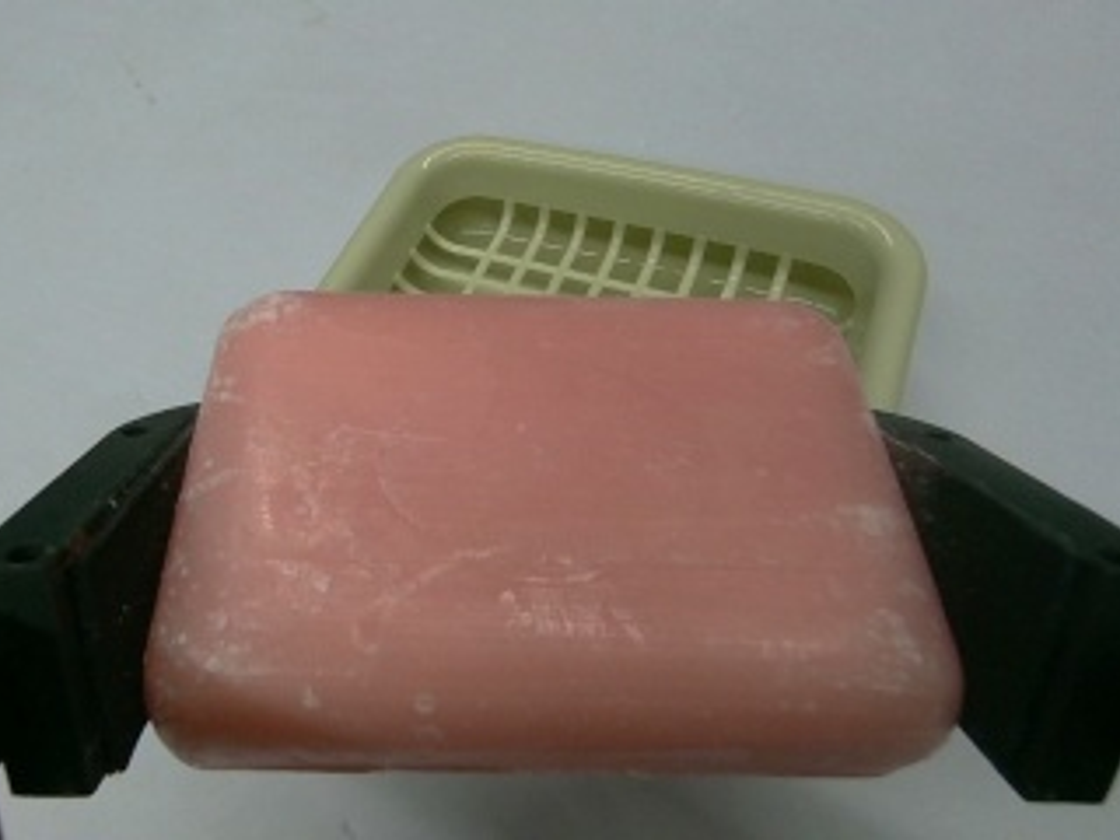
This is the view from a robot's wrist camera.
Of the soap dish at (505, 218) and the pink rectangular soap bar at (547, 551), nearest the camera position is the pink rectangular soap bar.
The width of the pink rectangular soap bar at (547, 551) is 4.8 cm.
